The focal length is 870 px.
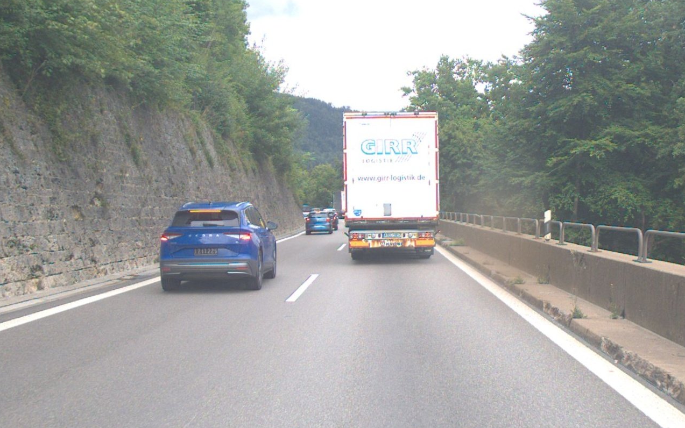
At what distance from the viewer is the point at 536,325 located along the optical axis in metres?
11.2

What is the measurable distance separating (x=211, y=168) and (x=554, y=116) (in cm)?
2572

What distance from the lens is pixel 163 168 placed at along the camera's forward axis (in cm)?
2783

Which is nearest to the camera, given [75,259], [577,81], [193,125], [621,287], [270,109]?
[621,287]

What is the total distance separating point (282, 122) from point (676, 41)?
2603 centimetres

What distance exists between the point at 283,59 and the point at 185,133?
20909 mm

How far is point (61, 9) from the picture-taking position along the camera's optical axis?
17.7 m

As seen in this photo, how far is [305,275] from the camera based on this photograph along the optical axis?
1990 centimetres

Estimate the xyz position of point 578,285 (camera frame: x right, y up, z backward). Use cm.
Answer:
(385, -111, -1401)

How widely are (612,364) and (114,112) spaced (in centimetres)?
1828

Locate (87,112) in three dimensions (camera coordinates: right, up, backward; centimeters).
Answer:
(-615, 234, -2155)

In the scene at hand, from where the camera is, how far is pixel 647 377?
7.77 m

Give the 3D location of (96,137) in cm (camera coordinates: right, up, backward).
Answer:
(-595, 176, -2149)

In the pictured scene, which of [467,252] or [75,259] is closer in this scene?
[75,259]

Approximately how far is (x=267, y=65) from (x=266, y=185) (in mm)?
7669

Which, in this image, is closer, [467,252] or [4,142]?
[4,142]

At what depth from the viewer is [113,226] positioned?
839 inches

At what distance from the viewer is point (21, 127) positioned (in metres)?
17.2

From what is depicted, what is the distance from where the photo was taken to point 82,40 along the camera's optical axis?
17492 mm

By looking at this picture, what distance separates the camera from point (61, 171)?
1868 cm

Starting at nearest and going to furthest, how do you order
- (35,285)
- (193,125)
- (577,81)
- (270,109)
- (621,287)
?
(621,287) < (35,285) < (193,125) < (270,109) < (577,81)

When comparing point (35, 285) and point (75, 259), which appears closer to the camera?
point (35, 285)

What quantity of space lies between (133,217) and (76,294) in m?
7.10
